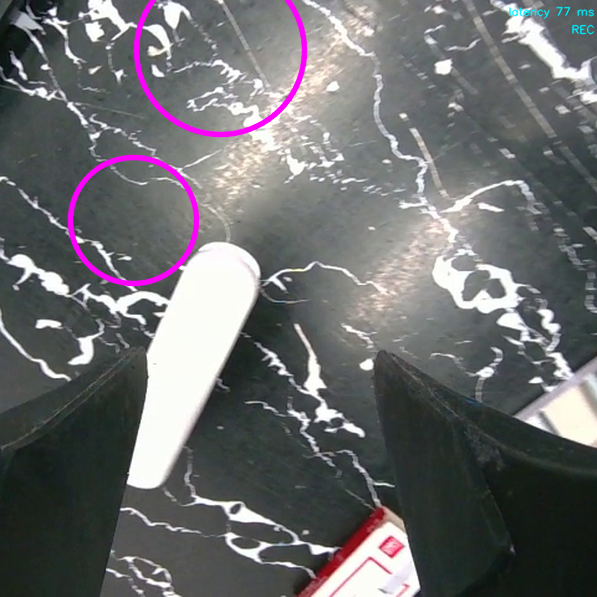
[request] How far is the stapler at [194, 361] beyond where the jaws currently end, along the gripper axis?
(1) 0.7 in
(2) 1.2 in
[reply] (1) 0.7 in
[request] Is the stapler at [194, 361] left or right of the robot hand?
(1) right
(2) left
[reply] (2) left
